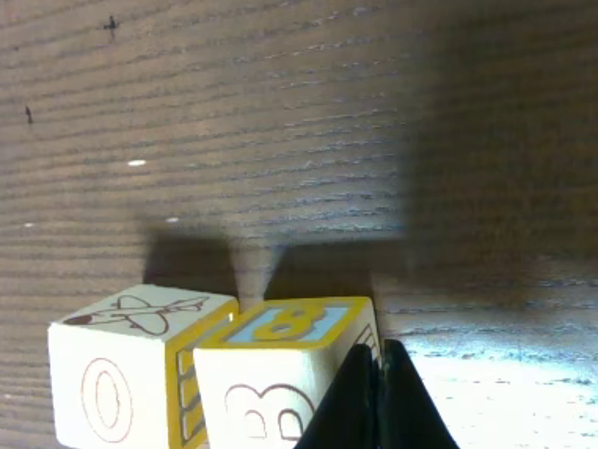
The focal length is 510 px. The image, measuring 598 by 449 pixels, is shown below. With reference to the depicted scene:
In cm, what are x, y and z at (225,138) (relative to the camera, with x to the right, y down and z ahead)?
(-1.8, -2.1, 12.7)

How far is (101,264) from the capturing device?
15.0cm

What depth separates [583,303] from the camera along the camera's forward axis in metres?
0.099

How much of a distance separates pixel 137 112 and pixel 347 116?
57mm

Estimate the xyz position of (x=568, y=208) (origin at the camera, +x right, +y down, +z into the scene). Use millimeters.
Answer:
(55, -3, 97)

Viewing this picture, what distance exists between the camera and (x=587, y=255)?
0.097m

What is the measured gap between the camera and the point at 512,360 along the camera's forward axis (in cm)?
10.7

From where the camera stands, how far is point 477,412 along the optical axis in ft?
0.370

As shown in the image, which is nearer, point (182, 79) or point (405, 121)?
point (405, 121)

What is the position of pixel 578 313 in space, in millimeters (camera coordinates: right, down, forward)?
(58, 19, 100)

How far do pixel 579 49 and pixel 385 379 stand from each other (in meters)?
0.072

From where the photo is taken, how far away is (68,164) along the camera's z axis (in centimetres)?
14.9

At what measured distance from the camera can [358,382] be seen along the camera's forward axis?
7.7 cm

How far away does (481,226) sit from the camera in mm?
105

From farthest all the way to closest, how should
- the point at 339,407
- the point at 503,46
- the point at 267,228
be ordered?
the point at 267,228, the point at 503,46, the point at 339,407

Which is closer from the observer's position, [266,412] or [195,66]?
[266,412]

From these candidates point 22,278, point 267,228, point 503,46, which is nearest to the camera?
point 503,46

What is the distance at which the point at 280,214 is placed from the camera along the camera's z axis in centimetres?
12.4

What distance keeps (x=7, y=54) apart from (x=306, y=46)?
0.298 ft

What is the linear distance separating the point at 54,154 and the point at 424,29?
0.352 ft

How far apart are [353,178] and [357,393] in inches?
2.14

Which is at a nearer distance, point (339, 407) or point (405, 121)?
point (339, 407)

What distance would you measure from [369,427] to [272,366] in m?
0.026
